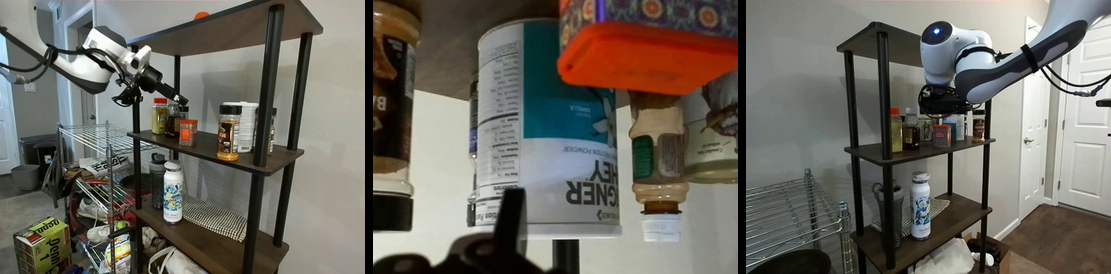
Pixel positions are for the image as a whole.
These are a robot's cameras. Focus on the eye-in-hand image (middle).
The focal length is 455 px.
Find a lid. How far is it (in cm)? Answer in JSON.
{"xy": [652, 58], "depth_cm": 16.3}
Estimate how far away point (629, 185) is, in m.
0.590
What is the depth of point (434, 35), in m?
0.321
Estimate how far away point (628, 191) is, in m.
0.598
